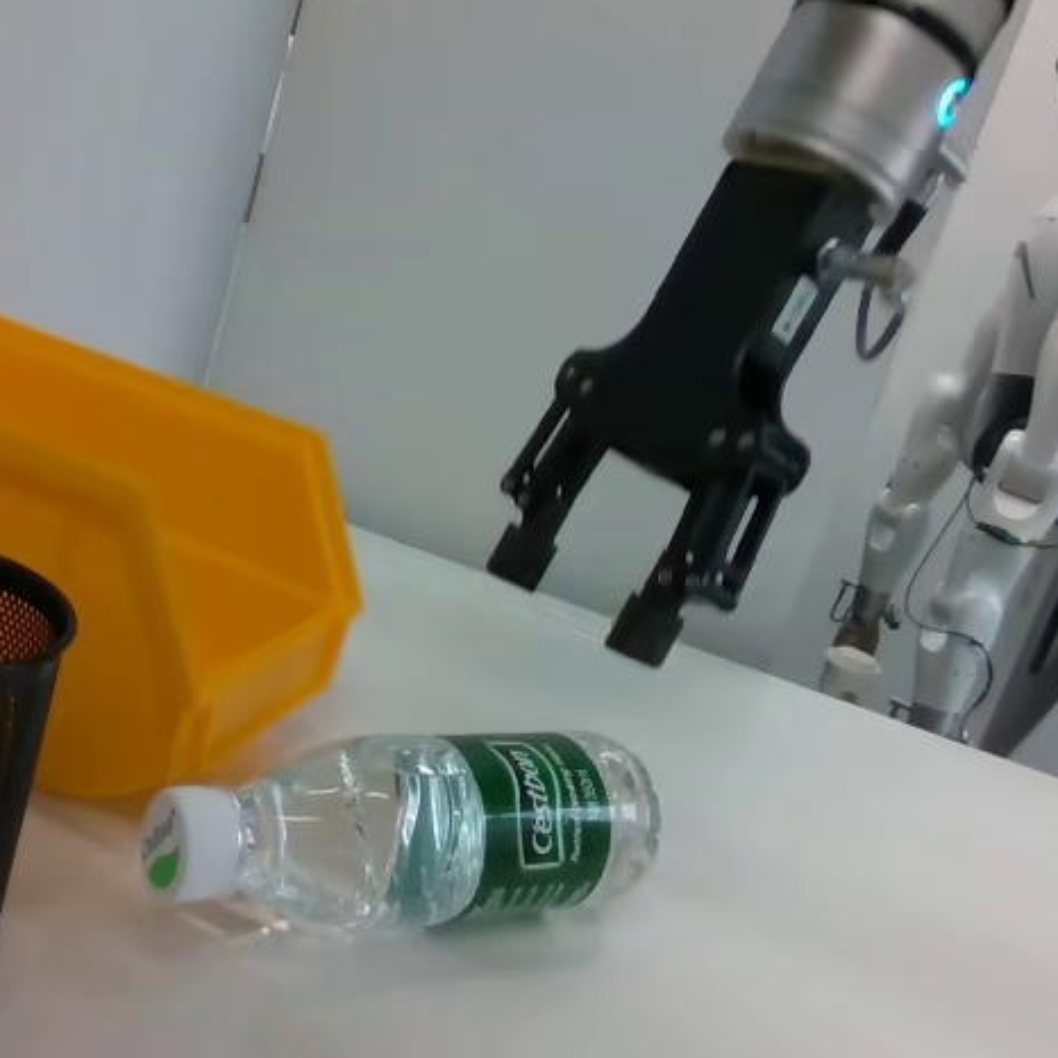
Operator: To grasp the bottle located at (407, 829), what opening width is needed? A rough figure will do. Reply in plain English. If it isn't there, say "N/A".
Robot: The physical width of the bottle located at (407, 829) comes out to 6 centimeters.
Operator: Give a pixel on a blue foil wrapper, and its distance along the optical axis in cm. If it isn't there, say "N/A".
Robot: N/A
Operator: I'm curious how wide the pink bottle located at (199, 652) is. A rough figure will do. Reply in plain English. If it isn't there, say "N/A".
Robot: N/A
